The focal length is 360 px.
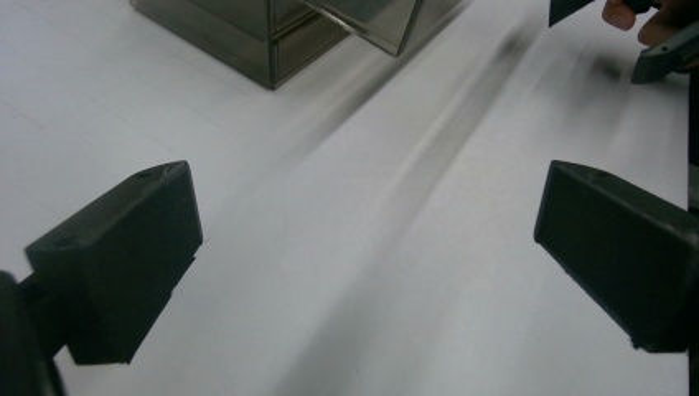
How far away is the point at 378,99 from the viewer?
0.819 feet

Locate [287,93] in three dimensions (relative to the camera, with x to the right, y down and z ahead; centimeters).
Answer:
(-4.2, -7.0, 23.9)

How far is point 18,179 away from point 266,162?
12.0 centimetres

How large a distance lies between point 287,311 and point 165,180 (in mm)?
102

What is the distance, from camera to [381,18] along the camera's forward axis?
0.16 meters

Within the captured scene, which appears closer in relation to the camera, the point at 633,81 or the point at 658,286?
the point at 658,286

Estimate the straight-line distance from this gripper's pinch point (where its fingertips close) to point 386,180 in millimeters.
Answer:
105

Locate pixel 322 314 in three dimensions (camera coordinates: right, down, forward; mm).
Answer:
(-12, 53, 162)

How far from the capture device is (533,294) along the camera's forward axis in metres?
0.18

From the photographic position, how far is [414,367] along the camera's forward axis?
6.13 inches

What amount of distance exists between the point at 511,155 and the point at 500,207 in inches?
1.82

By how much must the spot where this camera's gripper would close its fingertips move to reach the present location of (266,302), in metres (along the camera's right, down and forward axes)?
(-0.042, 0.052, 0.054)

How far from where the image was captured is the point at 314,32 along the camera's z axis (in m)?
0.24

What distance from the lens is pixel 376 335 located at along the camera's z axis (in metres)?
0.16

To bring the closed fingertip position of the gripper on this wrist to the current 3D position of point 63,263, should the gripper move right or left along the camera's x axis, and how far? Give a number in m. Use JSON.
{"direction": "left", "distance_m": 0.048}

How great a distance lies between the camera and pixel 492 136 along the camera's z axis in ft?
0.81

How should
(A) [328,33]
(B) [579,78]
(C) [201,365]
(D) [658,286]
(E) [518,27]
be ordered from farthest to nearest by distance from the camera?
(E) [518,27]
(B) [579,78]
(A) [328,33]
(C) [201,365]
(D) [658,286]

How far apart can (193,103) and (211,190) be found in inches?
2.69

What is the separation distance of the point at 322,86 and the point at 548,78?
19.4 centimetres

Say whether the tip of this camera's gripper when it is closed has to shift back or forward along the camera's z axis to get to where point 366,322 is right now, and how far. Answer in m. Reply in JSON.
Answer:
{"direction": "forward", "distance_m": 0.056}

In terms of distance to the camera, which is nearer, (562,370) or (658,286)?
(658,286)

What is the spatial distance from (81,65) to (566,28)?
16.38 inches

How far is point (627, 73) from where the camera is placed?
324 millimetres

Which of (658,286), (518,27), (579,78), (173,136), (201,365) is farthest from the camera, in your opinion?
(518,27)

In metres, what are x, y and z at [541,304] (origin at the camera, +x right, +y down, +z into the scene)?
(0.098, 0.054, 0.182)

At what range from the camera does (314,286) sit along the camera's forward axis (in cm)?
16.9
